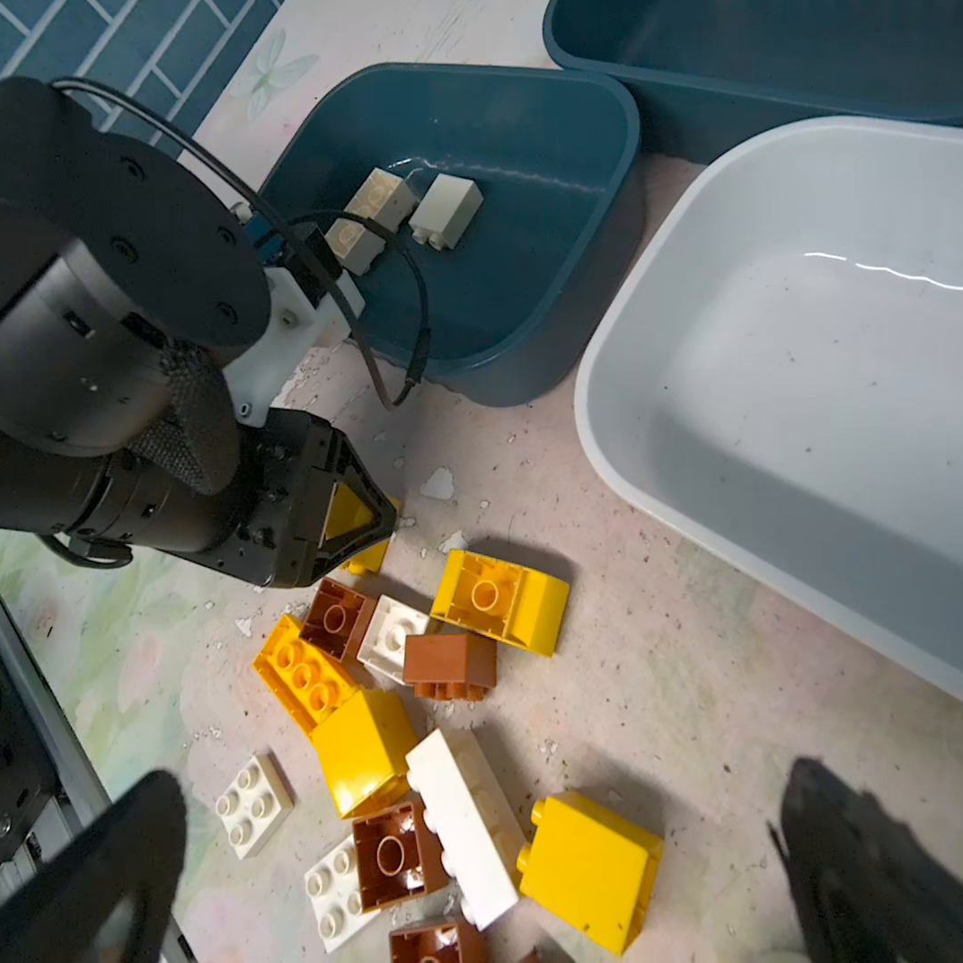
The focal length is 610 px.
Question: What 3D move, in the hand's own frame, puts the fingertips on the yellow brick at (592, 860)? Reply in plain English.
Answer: You'd move 4.3 centimetres right, 12.5 centimetres down and 6.6 centimetres forward.

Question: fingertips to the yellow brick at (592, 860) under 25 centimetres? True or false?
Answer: true

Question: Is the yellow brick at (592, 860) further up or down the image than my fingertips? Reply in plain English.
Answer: In the image, the yellow brick at (592, 860) appears further down.

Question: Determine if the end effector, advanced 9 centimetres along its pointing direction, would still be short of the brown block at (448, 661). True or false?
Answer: true

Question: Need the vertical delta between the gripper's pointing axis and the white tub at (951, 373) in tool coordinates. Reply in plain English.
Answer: A correction of 0.5 centimetres up.

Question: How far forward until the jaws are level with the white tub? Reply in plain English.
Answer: 16.4 centimetres in the pointing direction.

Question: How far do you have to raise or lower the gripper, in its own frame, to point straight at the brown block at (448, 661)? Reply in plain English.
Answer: The up/down offset of the brown block at (448, 661) from the tool axis, in gripper coordinates, is 10.6 centimetres down.

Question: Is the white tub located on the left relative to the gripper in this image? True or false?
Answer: false

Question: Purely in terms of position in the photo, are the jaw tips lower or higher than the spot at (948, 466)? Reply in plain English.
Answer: In the photo, the jaw tips appear lower than the spot at (948, 466).

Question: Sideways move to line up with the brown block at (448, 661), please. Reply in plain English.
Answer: Maybe 0.7 centimetres left.

